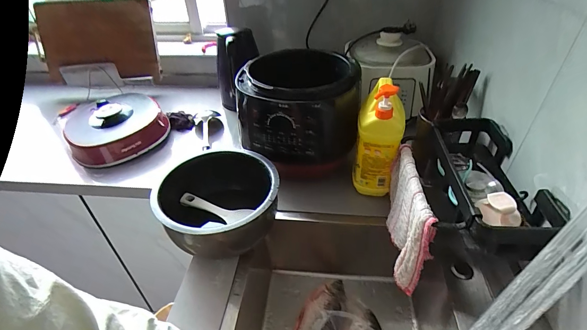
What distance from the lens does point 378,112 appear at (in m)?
0.599

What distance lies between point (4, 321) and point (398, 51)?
0.957 metres

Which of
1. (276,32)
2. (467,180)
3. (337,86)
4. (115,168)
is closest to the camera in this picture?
(467,180)

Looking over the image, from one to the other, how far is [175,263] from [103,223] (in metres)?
0.255

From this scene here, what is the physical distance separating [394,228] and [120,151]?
74.2 cm

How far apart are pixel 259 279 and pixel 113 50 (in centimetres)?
91.9

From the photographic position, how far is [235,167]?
67.4cm

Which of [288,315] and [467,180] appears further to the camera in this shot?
[288,315]

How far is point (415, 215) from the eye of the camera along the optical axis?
501 millimetres

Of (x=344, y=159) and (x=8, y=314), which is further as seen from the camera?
(x=344, y=159)

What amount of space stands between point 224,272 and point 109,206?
53.6cm

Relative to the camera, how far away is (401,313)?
28.70 inches

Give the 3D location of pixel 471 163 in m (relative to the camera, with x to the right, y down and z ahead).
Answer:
(0.324, -0.002, 0.575)

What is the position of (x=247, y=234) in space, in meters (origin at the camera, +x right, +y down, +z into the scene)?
(-0.081, 0.124, 0.560)

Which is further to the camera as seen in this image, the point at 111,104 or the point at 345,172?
the point at 111,104

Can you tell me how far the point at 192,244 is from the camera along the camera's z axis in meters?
0.553

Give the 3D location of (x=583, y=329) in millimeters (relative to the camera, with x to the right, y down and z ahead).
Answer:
(373, 212, 407)

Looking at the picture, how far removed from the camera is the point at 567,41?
0.448 meters

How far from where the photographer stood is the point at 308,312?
686 millimetres

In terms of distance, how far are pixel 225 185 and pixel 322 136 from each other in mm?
234

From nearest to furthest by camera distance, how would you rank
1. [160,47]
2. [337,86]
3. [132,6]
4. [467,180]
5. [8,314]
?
[8,314], [467,180], [337,86], [132,6], [160,47]

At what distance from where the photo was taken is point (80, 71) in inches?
45.47

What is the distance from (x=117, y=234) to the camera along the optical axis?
1.009 metres
